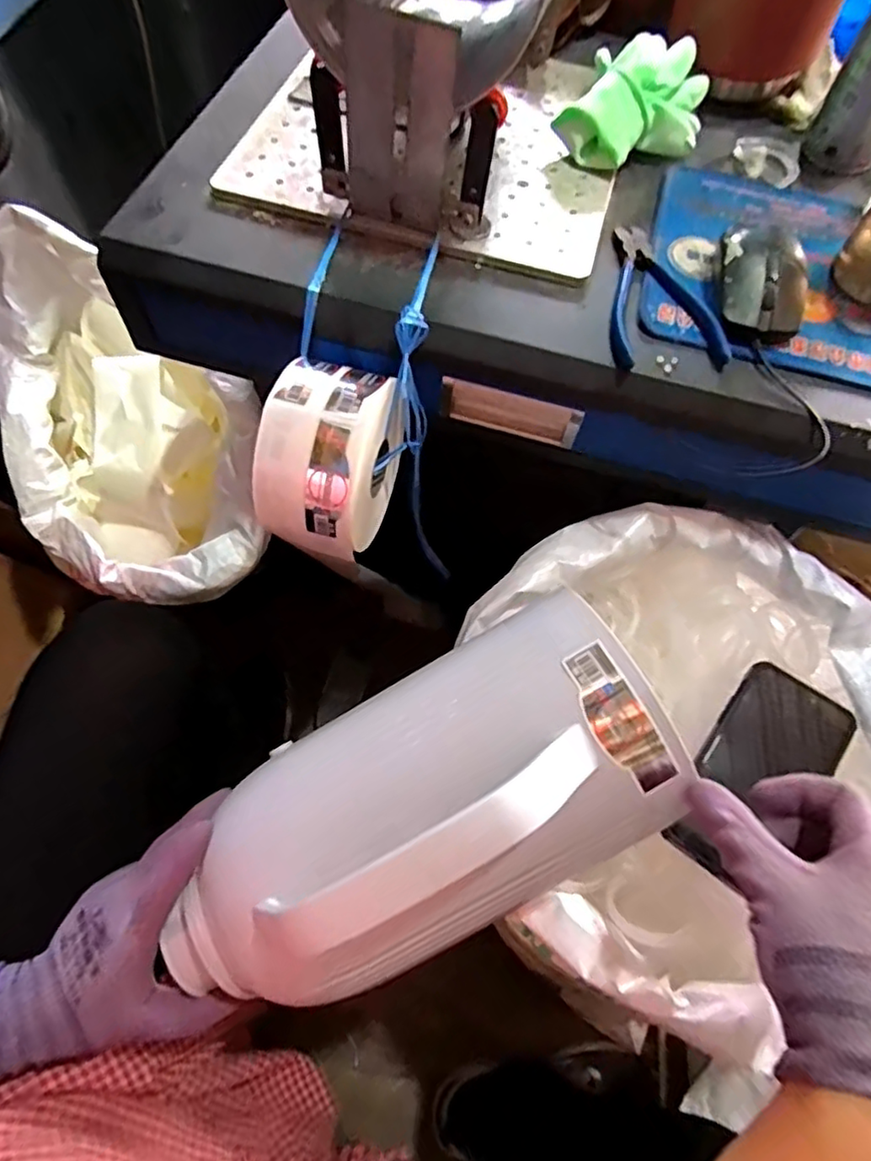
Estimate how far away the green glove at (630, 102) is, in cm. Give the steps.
Edges: (551, 124), (700, 124)
Actual size across the view ≈ 12.1 cm
Size in the image = 700 - 551 = 149 px
Focal length ≈ 620 px
Distance from the camera = focal length * actual size / size in the image = 620 * 12.1 / 149 = 50.3 cm
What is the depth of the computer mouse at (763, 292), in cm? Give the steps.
Edges: (763, 226), (763, 344)
Actual size across the view ≈ 8.5 cm
Size in the image = 344 - 226 = 118 px
Distance from the camera = focal length * actual size / size in the image = 620 * 8.5 / 118 = 44.7 cm
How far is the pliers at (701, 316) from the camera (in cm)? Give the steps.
Edges: (611, 235), (725, 367)
Actual size across the view ≈ 12.6 cm
Size in the image = sqrt((725 - 611)^2 + (367 - 235)^2) = 174 px
Distance from the camera = focal length * actual size / size in the image = 620 * 12.6 / 174 = 44.9 cm
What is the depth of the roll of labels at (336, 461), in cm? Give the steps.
Edges: (345, 366), (308, 552)
Actual size across the view ≈ 13.7 cm
Size in the image = sqrt((345 - 308)^2 + (552 - 366)^2) = 190 px
Distance from the camera = focal length * actual size / size in the image = 620 * 13.7 / 190 = 44.7 cm
